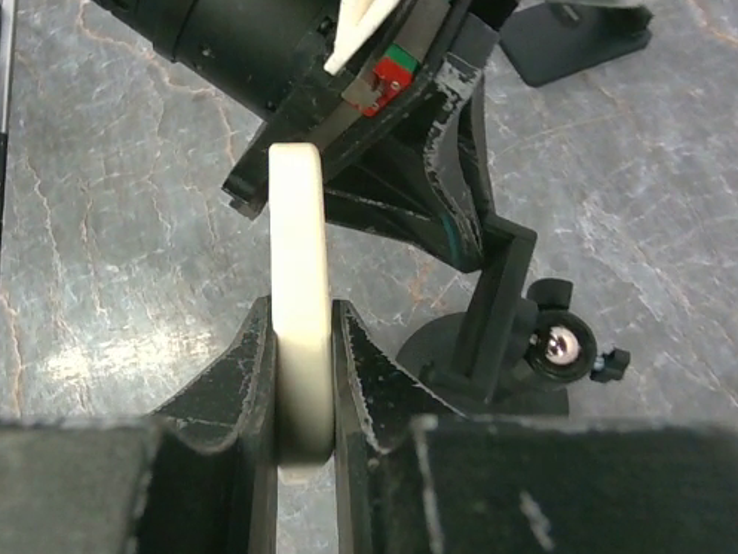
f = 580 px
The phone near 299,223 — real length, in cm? 6.9 cm or so.
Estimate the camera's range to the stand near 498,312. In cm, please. Somewhere near 20.3 cm.
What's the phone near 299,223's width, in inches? I'd estimate 0.5 in.
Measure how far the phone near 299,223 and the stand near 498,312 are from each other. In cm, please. Approximately 10.8 cm.
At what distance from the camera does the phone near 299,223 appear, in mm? 123 mm or so.
